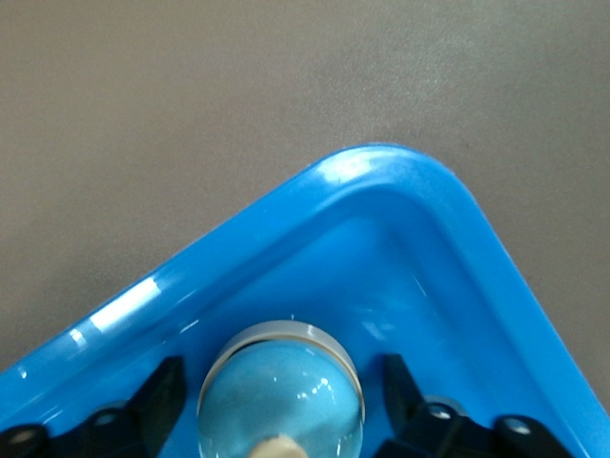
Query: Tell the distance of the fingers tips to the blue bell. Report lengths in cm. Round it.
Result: Approx. 5 cm.
